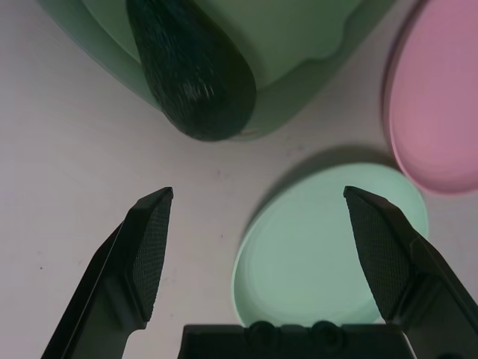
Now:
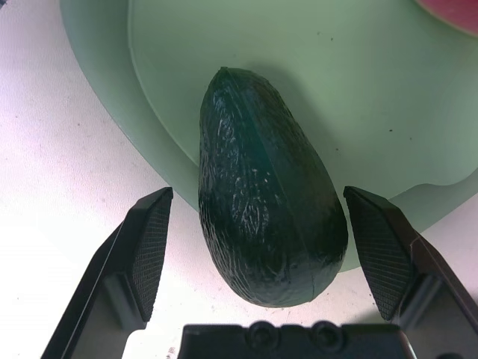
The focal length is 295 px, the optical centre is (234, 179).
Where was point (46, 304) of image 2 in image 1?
[43, 213]
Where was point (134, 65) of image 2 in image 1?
out of view
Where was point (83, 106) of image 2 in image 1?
[37, 27]
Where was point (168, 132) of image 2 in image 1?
[115, 41]
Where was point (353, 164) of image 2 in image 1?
[261, 46]
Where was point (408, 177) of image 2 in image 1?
[300, 50]
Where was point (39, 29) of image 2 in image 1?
out of view
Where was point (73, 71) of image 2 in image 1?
out of view
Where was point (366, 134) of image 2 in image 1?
[265, 20]
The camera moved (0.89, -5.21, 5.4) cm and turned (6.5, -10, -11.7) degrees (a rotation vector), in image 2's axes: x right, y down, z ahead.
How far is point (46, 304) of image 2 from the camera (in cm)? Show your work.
In image 1: (43, 213)
Lens distortion: small
Corrected for the turn = (43, 213) rotated by (-6.5, 10, 11.7) degrees = (101, 211)
Parallax in y = 211 − 304 = -93 px
Pixels from centre = 211 − 179 = 32 px
Depth = (focal length × move down − pixels from centre × move ahead) / parallax = (295 × (-5.21) − 32 × 5.4) / (-93) = (-1536.95 − 172.8) / (-93) = -1709.75 / (-93) = 18.4 cm
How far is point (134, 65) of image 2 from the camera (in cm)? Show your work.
In image 1: out of view, so can't triangulate
Depth by eye ≈ 14.0 cm
